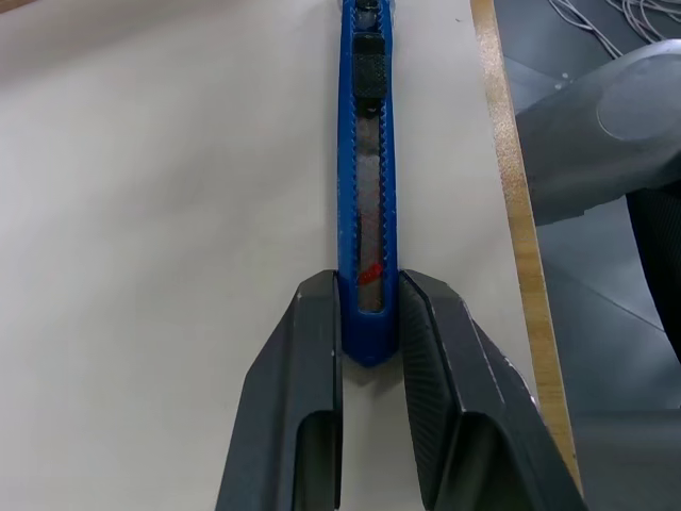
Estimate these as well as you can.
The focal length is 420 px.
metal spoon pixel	No metal spoon visible.
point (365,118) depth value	11.1 centimetres.
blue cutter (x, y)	(366,192)
